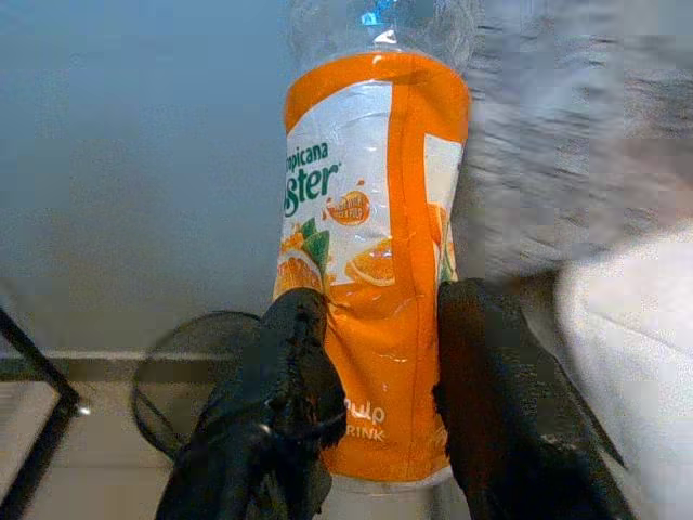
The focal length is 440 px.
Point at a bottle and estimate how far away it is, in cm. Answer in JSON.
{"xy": [376, 113], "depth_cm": 9.8}
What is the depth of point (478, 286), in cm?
8.8
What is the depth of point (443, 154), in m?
0.102
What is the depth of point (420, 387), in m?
0.091
